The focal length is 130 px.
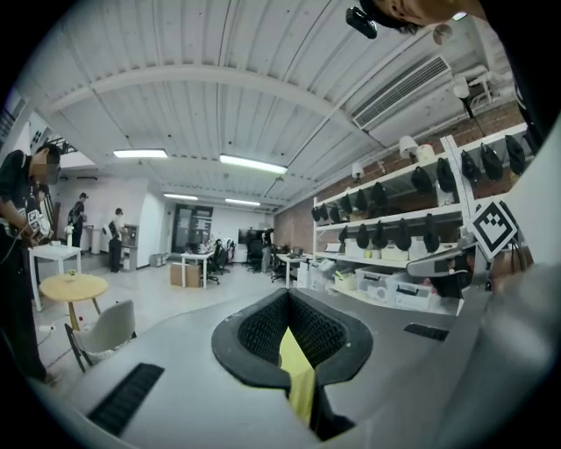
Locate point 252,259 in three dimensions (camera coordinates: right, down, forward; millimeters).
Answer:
(-1257, 1404, 5088)

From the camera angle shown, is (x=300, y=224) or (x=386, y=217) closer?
(x=386, y=217)

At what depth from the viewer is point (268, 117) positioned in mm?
1614

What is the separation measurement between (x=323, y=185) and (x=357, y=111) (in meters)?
1.777

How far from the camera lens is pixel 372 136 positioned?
55.35 inches

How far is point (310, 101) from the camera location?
1.168 meters

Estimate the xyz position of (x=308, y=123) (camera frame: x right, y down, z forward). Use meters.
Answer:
(0.348, -1.496, 1.685)

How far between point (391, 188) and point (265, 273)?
422.8 centimetres

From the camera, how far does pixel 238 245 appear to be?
5.534m

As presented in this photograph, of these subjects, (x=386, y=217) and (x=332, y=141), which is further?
(x=332, y=141)

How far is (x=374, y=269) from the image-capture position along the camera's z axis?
1.400 m

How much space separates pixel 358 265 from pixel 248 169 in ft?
10.057

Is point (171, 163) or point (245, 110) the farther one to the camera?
point (171, 163)

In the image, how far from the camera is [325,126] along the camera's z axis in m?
1.714

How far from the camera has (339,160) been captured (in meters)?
2.537

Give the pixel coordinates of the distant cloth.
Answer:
(300, 377)

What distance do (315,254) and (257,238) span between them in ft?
12.663

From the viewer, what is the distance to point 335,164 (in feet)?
8.776
